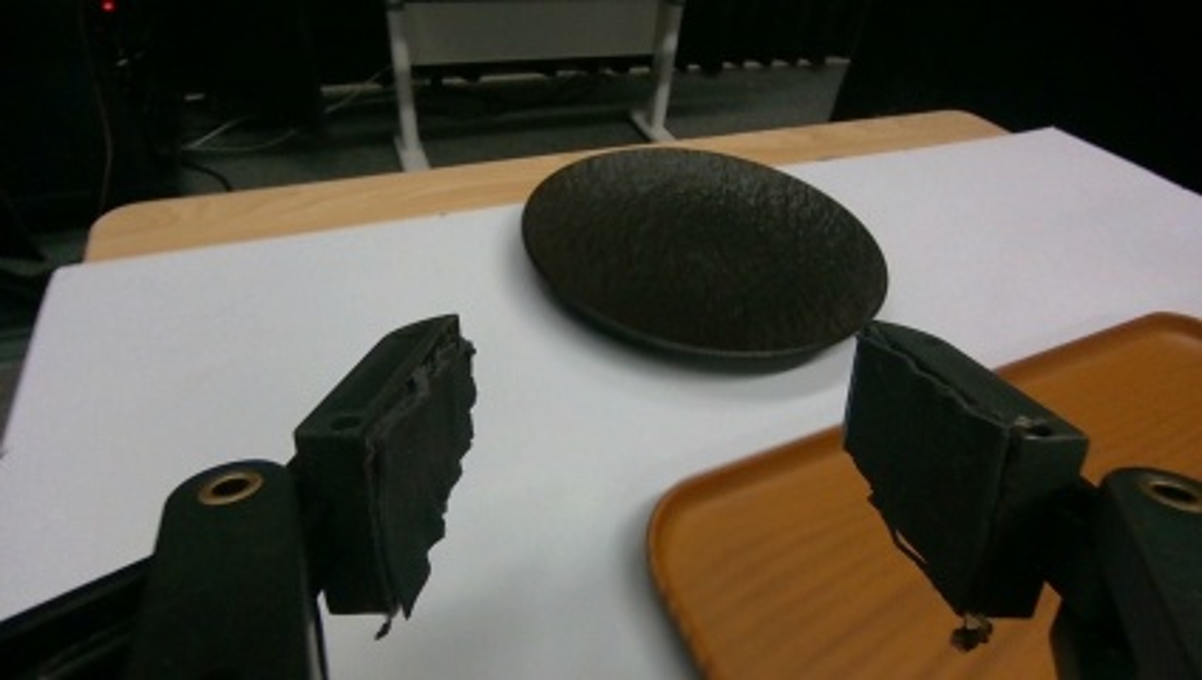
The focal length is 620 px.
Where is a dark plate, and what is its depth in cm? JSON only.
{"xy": [690, 247], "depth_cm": 36.5}
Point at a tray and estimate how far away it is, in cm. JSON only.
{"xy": [798, 602], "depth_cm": 21.7}
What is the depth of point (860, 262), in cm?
35.5
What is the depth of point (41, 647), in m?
0.056
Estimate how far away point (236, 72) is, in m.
1.547
